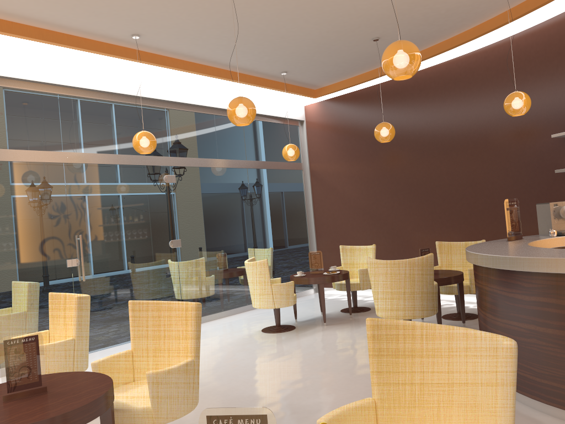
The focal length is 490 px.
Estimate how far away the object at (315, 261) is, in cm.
726.1
